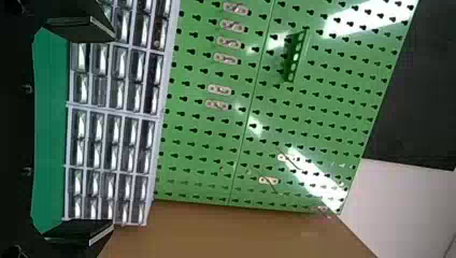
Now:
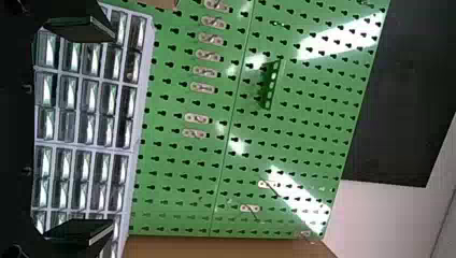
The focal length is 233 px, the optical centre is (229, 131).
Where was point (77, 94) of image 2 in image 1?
[109, 60]
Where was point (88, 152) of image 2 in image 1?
[118, 116]
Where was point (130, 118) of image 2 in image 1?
[157, 85]
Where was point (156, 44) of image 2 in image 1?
[181, 14]
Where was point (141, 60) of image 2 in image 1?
[168, 28]
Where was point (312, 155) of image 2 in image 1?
[333, 131]
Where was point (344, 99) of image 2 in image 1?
[371, 74]
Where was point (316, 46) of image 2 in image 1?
[345, 17]
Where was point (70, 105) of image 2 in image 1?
[102, 71]
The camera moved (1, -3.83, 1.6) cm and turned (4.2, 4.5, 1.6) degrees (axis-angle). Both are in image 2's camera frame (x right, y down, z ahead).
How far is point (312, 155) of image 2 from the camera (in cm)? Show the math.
In image 1: (333, 131)
Lens distortion: small
Without the rotation = (333, 131) rotated by (-4.2, -4.5, -1.6) degrees = (312, 145)
Disparity in y = 145 - 155 = -10 px
Pixels from centre = 145 - 131 = 14 px
Depth = (focal length * move down - pixels from centre * move ahead) / disparity = (233 * (-3.83) - 14 * 1.6) / (-10) = (-892.39 - 22.4) / (-10) = -914.79 / (-10) = 91.5 cm
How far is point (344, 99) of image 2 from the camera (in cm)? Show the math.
In image 1: (371, 74)
Lens distortion: small
Without the rotation = (371, 74) rotated by (-4.2, -4.5, -1.6) degrees = (344, 90)
Disparity in y = 90 - 99 = -9 px, too small to triangulate
Estimated depth ≈ 89.5 cm
